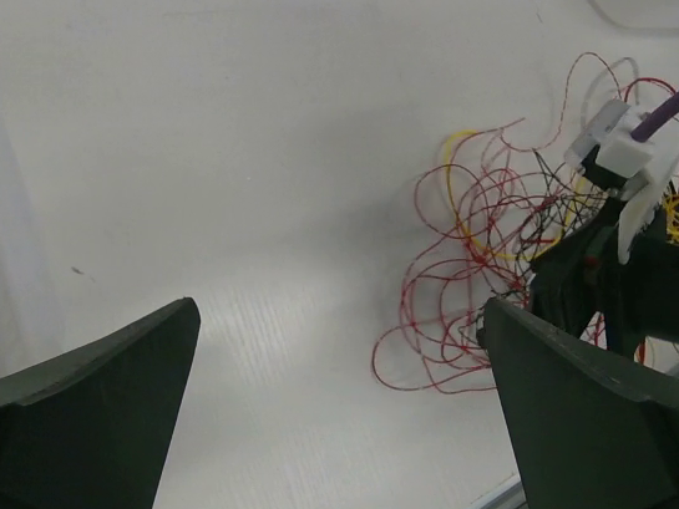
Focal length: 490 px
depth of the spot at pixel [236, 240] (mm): 360
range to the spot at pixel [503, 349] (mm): 131
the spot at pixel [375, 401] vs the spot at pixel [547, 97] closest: spot at pixel [375, 401]
